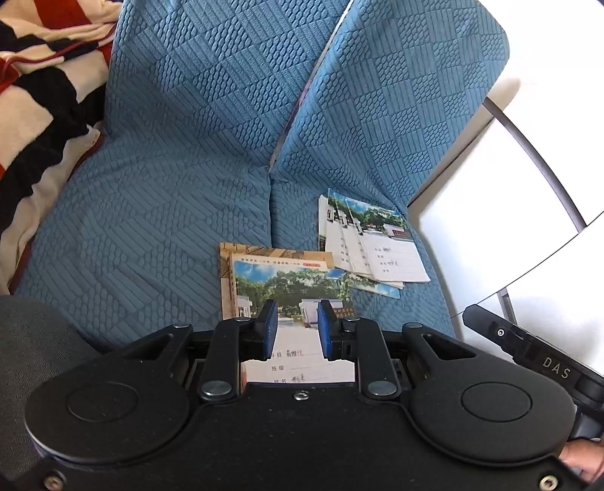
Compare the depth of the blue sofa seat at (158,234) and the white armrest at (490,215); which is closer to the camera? the blue sofa seat
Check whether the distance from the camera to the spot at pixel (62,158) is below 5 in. no
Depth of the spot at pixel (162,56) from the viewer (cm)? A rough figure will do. approximately 35 cm
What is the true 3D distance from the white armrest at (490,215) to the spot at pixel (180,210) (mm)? approximately 630 mm
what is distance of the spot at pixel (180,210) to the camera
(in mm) approximately 406 mm
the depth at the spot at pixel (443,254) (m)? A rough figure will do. approximately 0.66 m
